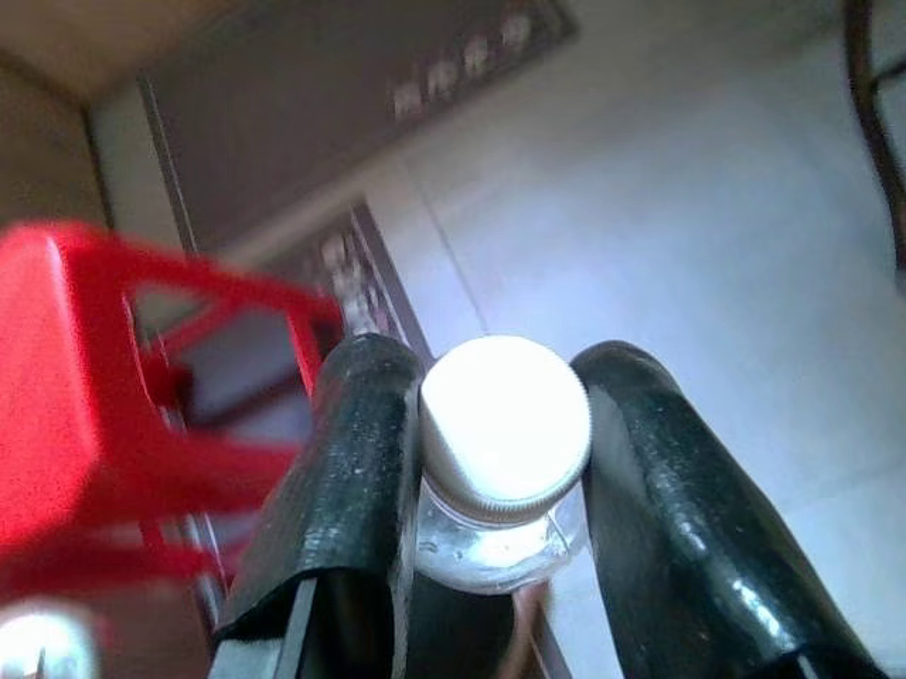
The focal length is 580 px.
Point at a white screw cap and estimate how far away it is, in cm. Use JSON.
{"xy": [504, 403], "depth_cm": 8.4}
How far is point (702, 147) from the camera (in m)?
0.816
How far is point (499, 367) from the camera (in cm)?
8.7
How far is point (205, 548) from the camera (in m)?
0.937
